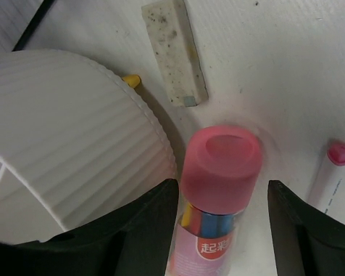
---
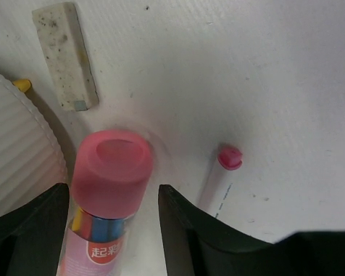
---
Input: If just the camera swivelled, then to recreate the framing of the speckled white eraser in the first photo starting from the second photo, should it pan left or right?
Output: Left
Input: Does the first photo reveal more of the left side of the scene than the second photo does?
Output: Yes
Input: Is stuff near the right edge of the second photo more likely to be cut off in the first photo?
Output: Yes
